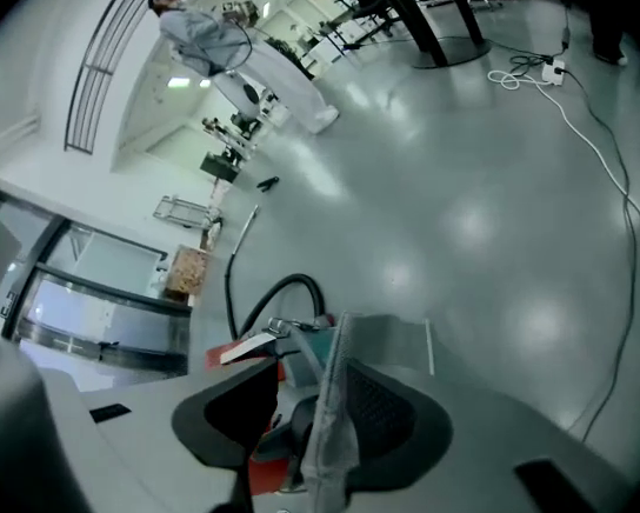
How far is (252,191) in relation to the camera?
6.246 ft

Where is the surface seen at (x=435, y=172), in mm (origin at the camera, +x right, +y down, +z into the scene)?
(389, -288, 525)

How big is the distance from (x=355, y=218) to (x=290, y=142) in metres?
1.434

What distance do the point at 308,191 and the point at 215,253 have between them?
69.68 inches

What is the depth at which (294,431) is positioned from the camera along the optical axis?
0.415 ft

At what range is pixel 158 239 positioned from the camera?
226.4 cm

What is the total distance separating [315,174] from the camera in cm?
104.8

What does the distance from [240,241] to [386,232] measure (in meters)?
1.350

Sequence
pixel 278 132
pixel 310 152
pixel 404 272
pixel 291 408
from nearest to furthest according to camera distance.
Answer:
pixel 291 408 → pixel 404 272 → pixel 310 152 → pixel 278 132

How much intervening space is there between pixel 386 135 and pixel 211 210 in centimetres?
339.2

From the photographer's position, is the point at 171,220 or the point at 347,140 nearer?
the point at 347,140

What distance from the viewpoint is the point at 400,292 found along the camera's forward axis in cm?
48.6

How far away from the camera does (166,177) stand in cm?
299.2

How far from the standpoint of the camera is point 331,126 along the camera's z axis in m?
1.173

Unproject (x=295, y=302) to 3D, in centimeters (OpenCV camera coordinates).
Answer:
(-10.5, 20.4, 76.2)

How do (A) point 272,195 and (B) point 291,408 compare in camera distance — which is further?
(A) point 272,195

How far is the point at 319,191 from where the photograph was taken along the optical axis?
0.954 metres

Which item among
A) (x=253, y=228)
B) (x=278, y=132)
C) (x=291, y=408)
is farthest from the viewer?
(x=278, y=132)

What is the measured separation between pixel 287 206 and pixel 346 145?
517 mm

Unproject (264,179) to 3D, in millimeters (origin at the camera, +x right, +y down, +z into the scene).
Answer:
(-572, -813, 1754)

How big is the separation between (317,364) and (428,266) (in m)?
0.405

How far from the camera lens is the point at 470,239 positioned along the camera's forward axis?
39.8 cm
